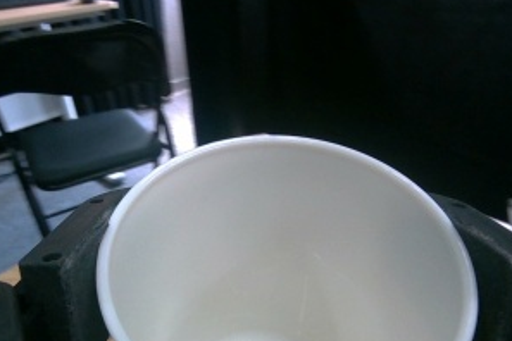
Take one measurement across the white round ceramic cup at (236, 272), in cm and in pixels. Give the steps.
Physical size ≈ 7.1 cm
Edges: (99, 272), (471, 272)
Size in the image = 471 − 99 = 372 px
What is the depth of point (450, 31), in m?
0.99
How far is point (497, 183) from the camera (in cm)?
103.1
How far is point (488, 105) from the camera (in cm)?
98.5
